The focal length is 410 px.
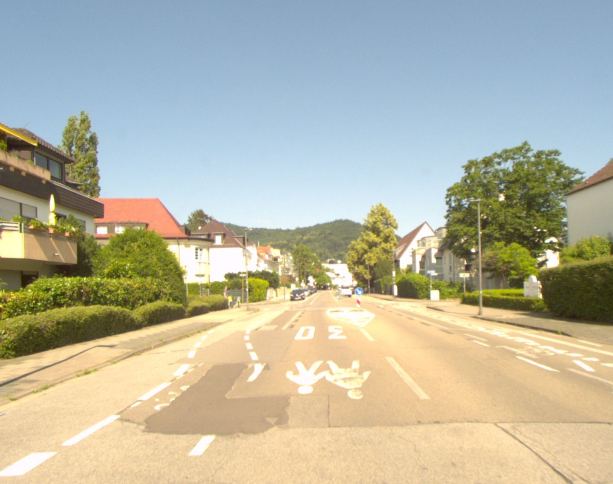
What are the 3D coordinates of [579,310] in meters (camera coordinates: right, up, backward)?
(11.29, -2.88, -16.36)

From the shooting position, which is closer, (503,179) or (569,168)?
(569,168)

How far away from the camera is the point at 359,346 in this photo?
30.4ft

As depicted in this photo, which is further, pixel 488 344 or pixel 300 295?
pixel 300 295

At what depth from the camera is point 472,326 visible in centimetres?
1321

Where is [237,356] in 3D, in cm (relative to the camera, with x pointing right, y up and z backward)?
(-166, -281, -971)

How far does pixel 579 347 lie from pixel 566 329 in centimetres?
406

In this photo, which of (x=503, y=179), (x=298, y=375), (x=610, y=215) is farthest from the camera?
(x=503, y=179)

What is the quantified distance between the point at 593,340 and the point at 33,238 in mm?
18373

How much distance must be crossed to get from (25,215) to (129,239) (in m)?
4.23

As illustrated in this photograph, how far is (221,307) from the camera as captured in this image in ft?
92.9

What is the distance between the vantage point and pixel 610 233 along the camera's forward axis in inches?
883

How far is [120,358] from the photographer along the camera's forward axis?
9961 millimetres

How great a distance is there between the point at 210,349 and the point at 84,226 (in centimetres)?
1218

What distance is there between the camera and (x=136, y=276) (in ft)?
61.8

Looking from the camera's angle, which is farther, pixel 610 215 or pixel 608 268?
pixel 610 215

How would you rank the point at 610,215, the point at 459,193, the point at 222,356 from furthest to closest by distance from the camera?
the point at 459,193 > the point at 610,215 > the point at 222,356

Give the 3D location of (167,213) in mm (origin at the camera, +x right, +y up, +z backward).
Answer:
(-15992, 3029, -48829)

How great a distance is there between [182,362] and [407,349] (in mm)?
5099

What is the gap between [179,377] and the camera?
762 centimetres

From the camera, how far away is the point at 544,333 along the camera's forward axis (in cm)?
1108

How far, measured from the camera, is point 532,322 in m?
14.2

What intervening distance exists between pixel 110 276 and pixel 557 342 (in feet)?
57.2
